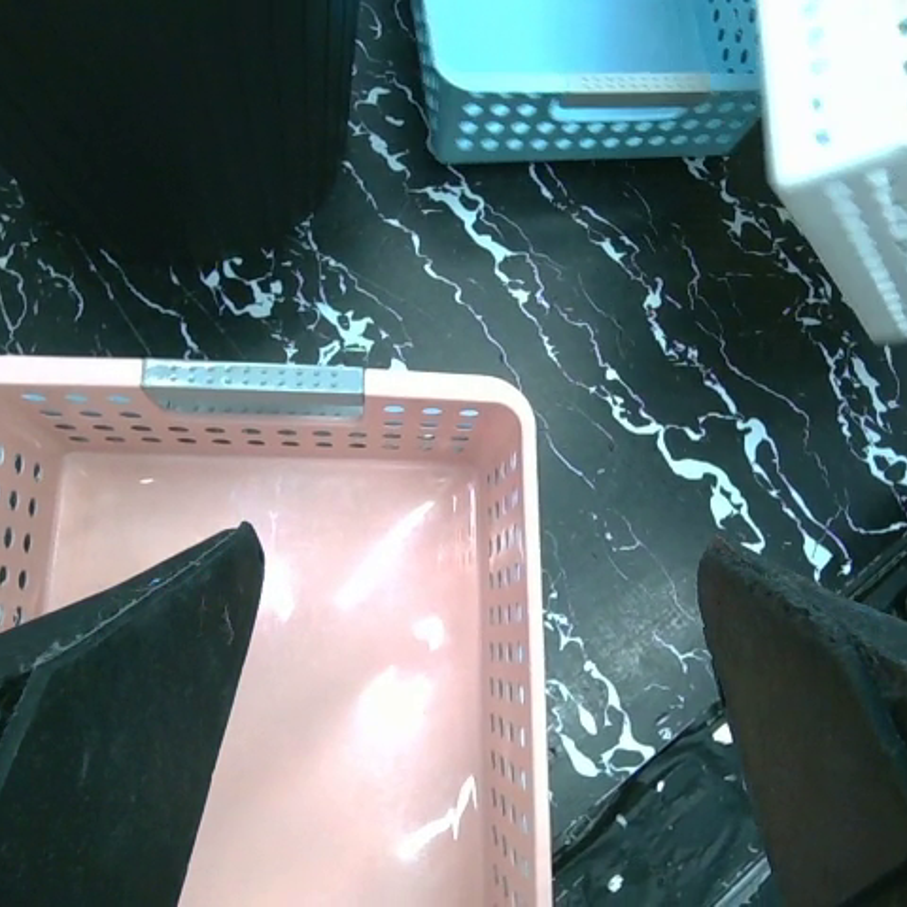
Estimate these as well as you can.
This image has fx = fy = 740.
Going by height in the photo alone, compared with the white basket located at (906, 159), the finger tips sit lower.
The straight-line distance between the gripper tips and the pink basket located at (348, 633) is 0.21 metres.
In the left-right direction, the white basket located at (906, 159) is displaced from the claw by 0.15 metres right.
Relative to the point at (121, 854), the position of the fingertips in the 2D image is higher.
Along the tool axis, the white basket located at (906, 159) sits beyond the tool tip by 0.17 metres.
